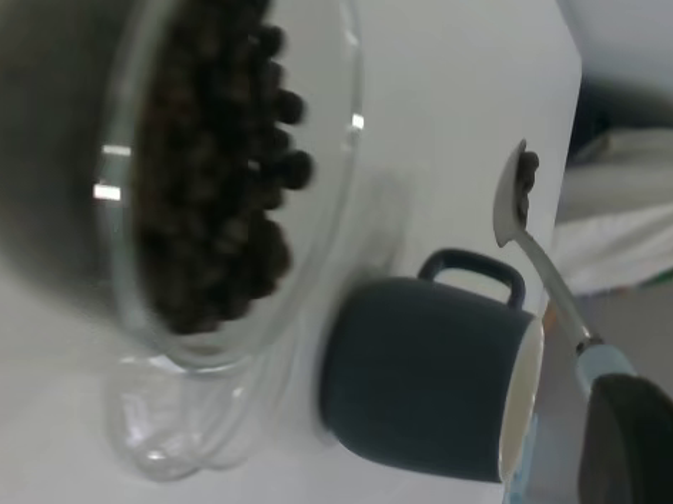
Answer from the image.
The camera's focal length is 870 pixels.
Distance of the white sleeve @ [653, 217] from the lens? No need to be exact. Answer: 110 cm
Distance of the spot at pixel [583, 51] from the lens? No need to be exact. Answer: 94 cm
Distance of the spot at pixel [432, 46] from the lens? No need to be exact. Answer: 49 cm
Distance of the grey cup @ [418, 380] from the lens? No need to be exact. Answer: 39 cm
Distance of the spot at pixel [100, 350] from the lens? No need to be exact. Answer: 27 cm
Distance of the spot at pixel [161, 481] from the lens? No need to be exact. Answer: 31 cm
